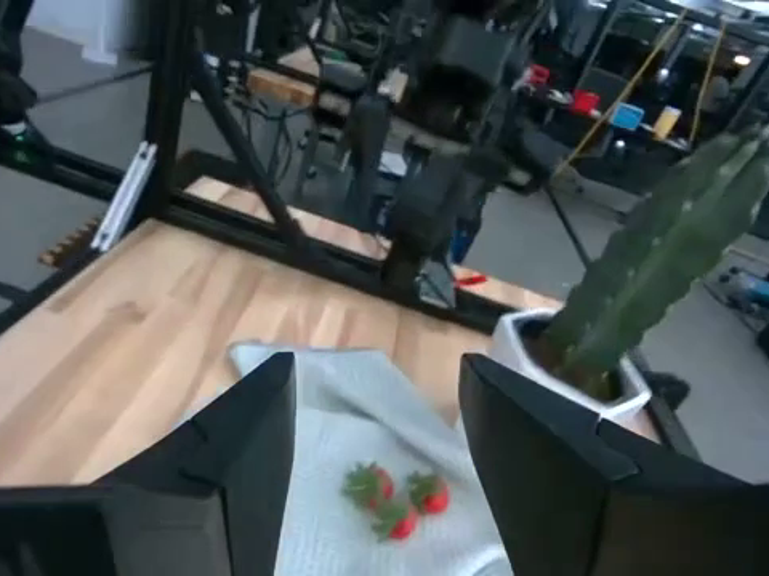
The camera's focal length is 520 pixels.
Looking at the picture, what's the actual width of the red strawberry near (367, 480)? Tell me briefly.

Width-wise, the red strawberry near (367, 480) comes in at 37 mm.

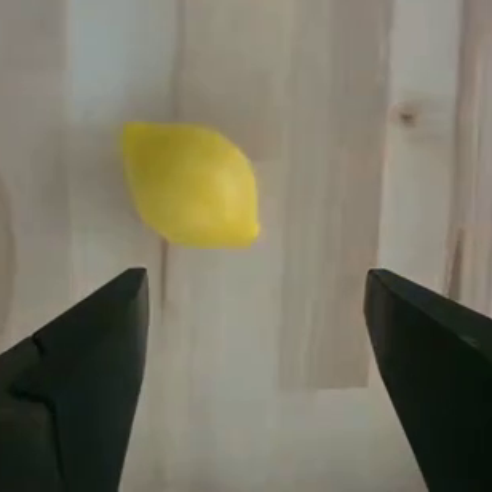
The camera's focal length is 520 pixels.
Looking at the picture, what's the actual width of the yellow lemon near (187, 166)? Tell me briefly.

Width-wise, the yellow lemon near (187, 166) comes in at 45 mm.

